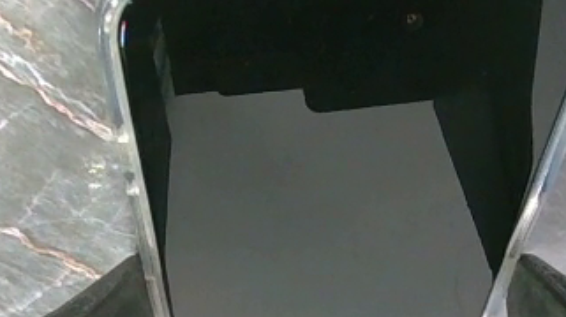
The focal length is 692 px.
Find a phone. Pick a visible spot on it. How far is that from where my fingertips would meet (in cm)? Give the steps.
Where the fingertips would meet: at (335, 274), depth ≈ 14.9 cm
Phone: at (348, 194), depth ≈ 12.8 cm
Forward = object depth − fingertip depth = 12.8 − 14.9 = -2.1 cm
Right of the fingertips ≈ 0.3 cm
Down from the fingertips ≈ -1.8 cm
Distance = √(forward² + right² + down²) = √((-2.1)² + 0.3² + (-1.8)²) = 2.8 cm
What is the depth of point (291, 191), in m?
0.126
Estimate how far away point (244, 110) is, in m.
0.113
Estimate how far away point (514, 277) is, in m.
0.144
